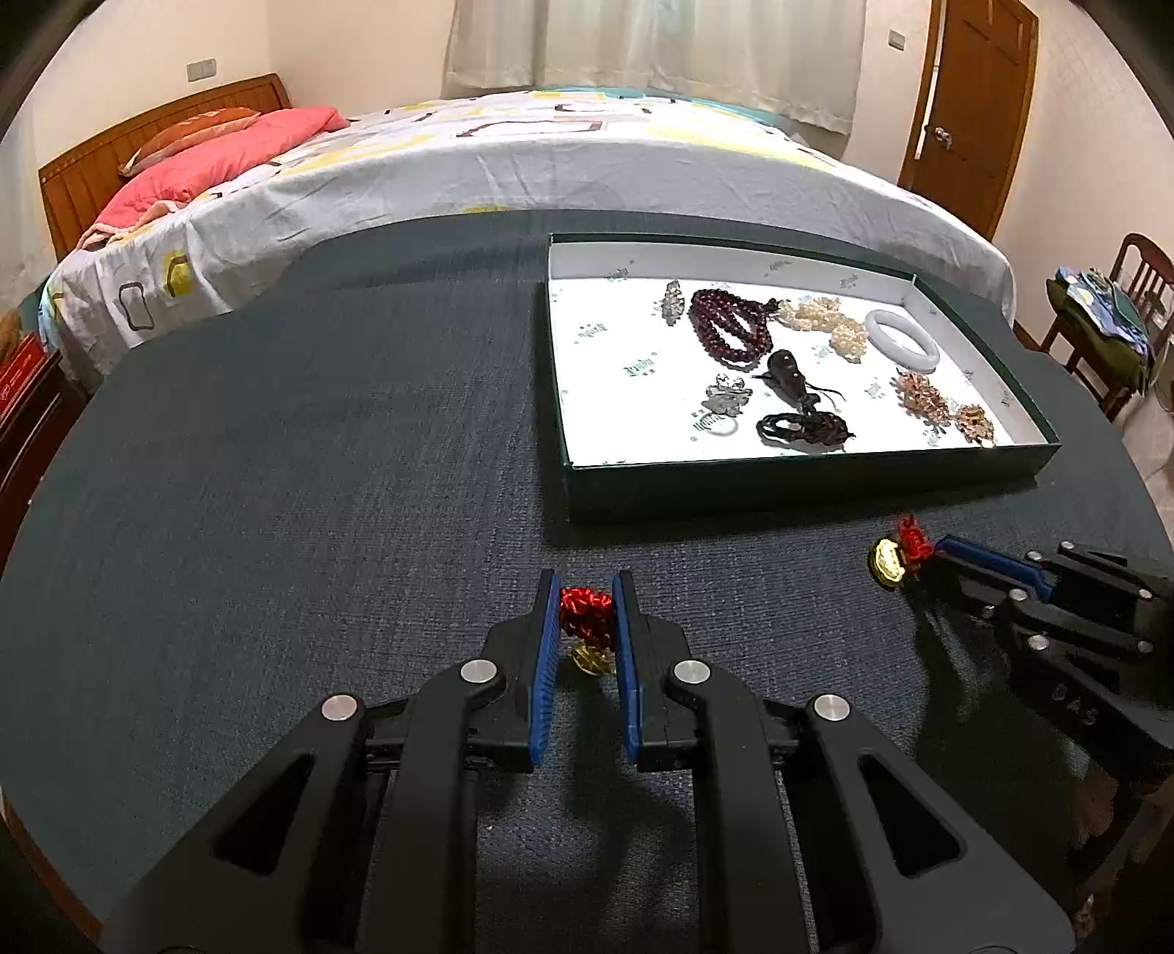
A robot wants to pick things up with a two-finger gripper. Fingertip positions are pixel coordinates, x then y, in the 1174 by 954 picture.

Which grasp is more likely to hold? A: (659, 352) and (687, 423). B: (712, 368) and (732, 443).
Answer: B

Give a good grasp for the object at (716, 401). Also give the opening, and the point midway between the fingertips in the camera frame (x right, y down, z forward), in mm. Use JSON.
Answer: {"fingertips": [[714, 383], [736, 427]], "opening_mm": 32, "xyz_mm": [68, -34, 214]}

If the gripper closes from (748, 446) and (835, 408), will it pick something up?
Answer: Yes

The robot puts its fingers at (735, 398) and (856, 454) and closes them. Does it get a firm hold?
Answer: No

